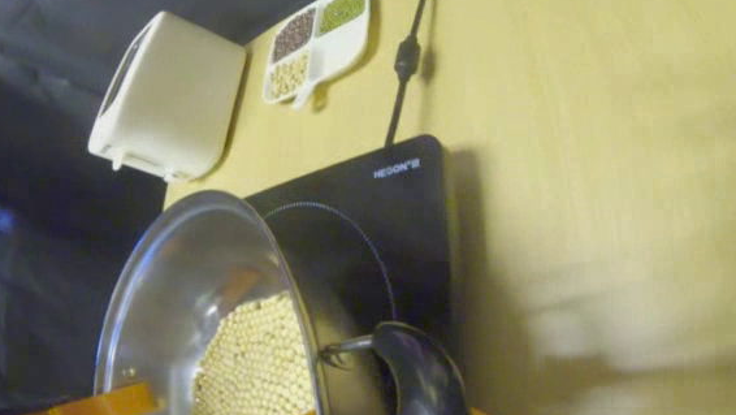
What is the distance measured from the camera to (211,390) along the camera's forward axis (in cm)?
25.9

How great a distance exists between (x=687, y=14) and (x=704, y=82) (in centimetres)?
5.7

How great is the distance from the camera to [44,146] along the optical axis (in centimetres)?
61.0

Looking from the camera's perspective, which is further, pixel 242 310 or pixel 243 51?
pixel 243 51

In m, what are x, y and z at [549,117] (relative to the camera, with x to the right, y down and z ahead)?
(0.096, -0.056, 0.202)

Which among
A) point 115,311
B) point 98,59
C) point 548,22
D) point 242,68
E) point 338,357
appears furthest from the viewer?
point 98,59

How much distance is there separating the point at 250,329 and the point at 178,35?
1.156ft

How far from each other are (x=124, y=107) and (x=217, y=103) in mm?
108

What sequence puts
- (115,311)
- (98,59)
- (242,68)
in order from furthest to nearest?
(98,59), (242,68), (115,311)

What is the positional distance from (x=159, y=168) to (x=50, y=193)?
1.365 ft

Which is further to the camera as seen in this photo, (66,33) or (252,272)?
(66,33)

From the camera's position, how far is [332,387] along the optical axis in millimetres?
110

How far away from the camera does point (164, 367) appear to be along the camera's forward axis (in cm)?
28.0

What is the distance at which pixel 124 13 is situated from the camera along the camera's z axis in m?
0.492

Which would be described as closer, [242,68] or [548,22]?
[548,22]

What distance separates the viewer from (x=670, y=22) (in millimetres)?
164

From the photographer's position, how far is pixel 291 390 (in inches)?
8.21

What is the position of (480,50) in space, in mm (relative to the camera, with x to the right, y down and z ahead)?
(72, -118, 247)

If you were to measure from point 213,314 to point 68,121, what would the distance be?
672 mm

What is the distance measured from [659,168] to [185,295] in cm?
30.6

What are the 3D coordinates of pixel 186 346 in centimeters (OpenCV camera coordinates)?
(-14.1, 11.8, 28.2)

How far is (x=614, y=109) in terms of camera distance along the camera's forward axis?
0.178 m

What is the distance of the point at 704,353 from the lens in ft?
0.387
